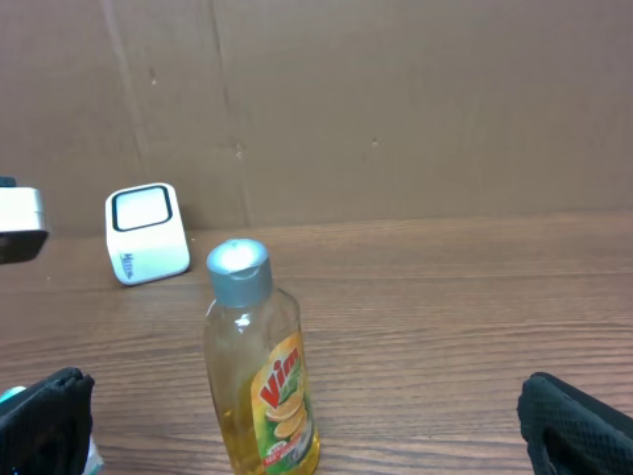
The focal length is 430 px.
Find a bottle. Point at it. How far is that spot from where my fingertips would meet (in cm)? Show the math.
Where the fingertips would meet: pixel (315, 392), depth: about 9.5 cm
Bottle: pixel (251, 334), depth: about 21.6 cm
Ahead = object depth - fingertip depth = 21.6 - 9.5 = 12.1 cm
Right of the fingertips: about -3.3 cm
Down from the fingertips: about 1.5 cm
Straight-line distance = sqrt(ahead^2 + right^2 + down^2) = sqrt(12.1^2 + (-3.3)^2 + 1.5^2) = 12.6 cm
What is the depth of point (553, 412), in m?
0.08
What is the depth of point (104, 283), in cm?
53.9
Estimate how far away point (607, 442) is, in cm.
6.8
